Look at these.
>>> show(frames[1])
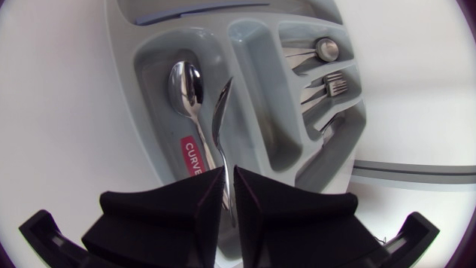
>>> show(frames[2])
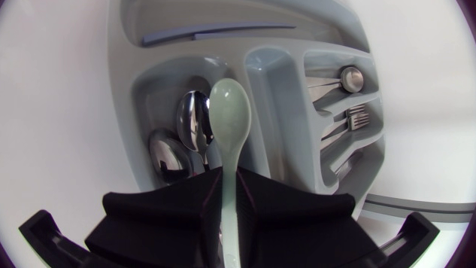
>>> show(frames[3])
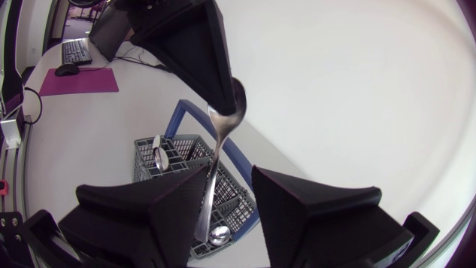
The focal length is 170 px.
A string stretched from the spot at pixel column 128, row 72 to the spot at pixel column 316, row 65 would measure 868 mm.
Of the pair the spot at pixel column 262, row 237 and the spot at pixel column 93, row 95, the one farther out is the spot at pixel column 93, row 95.
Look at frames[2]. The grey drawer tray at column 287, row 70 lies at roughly 116 mm from the camera.
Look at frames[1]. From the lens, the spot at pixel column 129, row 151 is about 108 mm away.
